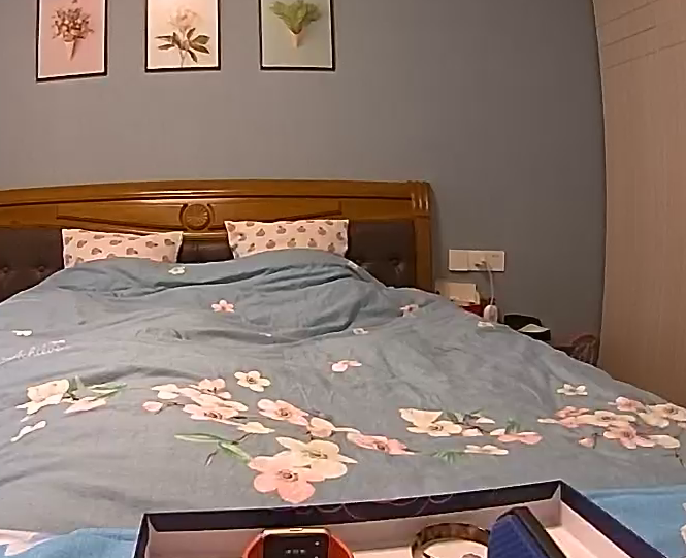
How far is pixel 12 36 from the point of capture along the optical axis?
2.197m

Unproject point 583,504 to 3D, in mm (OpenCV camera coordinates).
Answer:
(174, 151, 403)

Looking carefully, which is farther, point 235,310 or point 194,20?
point 194,20

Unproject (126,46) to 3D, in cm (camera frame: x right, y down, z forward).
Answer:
(-81.5, -93.2, 228.4)

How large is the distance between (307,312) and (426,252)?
0.790 m

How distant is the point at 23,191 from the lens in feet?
7.288

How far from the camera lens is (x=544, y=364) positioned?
1.296 m

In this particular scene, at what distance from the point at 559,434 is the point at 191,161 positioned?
1858 mm

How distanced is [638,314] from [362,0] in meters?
1.687

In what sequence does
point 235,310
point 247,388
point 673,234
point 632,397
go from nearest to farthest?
1. point 247,388
2. point 632,397
3. point 235,310
4. point 673,234

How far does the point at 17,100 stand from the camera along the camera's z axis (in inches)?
87.52

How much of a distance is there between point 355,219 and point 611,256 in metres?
1.187

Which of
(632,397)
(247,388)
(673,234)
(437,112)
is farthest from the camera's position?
(437,112)

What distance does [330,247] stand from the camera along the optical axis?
224.8 cm

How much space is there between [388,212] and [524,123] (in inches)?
29.70

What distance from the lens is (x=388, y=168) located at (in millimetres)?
2500

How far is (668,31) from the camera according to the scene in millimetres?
2107

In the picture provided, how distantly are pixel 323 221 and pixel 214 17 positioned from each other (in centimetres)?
93.6

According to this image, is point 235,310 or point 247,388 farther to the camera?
point 235,310

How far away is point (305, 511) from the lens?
386mm

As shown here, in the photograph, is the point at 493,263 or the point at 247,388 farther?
the point at 493,263

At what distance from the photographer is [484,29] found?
252.5cm

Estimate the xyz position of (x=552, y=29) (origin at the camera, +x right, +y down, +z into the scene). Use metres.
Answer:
(0.962, -1.109, 2.577)
